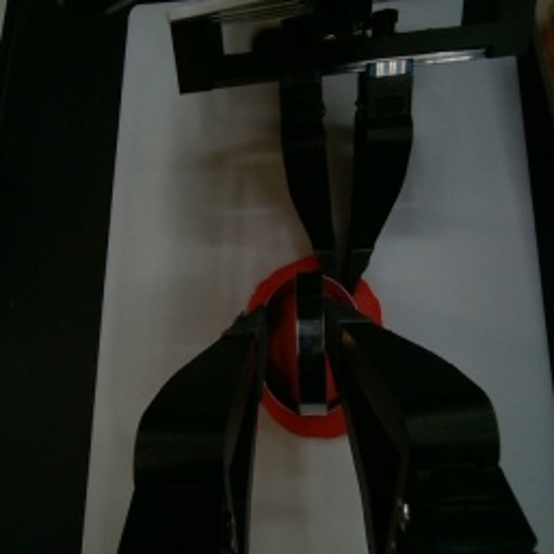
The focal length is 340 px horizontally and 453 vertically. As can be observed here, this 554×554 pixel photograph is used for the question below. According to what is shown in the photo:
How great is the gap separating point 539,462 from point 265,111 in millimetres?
220

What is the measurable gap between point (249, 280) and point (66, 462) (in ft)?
0.451

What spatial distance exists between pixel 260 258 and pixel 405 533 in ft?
0.493

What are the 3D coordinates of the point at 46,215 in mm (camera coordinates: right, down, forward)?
(-158, -32, 232)

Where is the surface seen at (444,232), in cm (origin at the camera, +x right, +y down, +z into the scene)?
(10.1, -2.0, 20.1)

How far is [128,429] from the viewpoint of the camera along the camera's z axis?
7.92 inches

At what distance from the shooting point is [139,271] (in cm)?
21.8

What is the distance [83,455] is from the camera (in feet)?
0.659

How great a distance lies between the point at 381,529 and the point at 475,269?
0.143m

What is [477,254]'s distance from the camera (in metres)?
0.197

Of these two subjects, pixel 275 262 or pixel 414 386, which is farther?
pixel 275 262

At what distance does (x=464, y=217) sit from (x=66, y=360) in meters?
0.254

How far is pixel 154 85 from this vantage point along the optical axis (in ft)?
0.790

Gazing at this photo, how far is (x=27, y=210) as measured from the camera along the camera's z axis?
9.20 inches

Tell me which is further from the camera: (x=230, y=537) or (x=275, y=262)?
(x=275, y=262)

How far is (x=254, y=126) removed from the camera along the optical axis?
0.227 metres

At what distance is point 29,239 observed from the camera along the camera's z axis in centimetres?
23.0

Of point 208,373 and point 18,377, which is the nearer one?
point 208,373

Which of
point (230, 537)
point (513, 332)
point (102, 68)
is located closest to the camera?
point (230, 537)

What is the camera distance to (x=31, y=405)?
0.209 metres

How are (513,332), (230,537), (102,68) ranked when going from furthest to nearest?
(102,68) > (513,332) > (230,537)

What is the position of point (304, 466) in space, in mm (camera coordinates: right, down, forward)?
(16, 78, 187)

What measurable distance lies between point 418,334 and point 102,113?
0.240 metres
